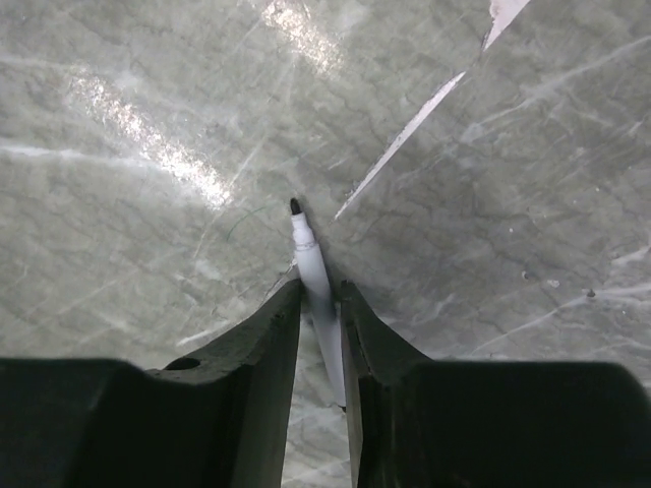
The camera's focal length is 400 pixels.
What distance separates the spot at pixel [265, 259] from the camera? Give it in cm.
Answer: 14.9
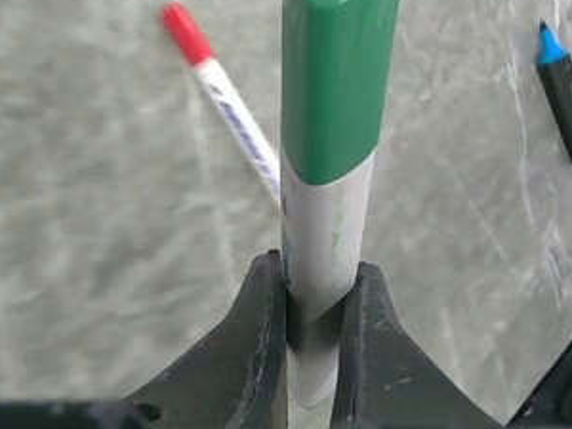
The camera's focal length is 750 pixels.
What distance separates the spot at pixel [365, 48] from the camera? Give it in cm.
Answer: 8.7
